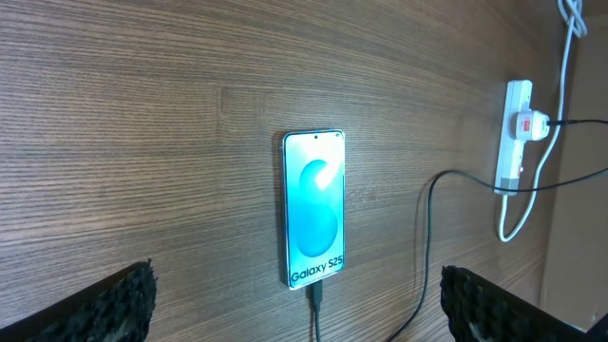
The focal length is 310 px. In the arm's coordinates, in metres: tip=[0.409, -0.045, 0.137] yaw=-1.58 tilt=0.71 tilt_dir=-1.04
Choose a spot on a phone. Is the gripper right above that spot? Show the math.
Phone: pixel (313, 148)
Where the gripper would land: (175, 197)
Gap right in the picture ≈ 0.118 m
Gap up in the picture ≈ 0.033 m
Picture right, in the arm's axes = (cos(yaw), sin(yaw)) = (cos(-1.58), sin(-1.58)) = (-0.009, -1.000)
Picture up, in the arm's axes = (-sin(yaw), cos(yaw)) = (1.000, -0.009)
Move = gap right × picture right + gap up × picture up = 0.118 × (-0.009, -1.000) + 0.033 × (1.000, -0.009) = (0.032, -0.118) m
New position = tip + move = (0.409, -0.045) + (0.032, -0.118) = (0.441, -0.163) m
Length of the move = √(0.032² + (-0.118)²) = 0.122 m
Lined up (within 0.02 m)? 0.122 ≥ 0.02, so no
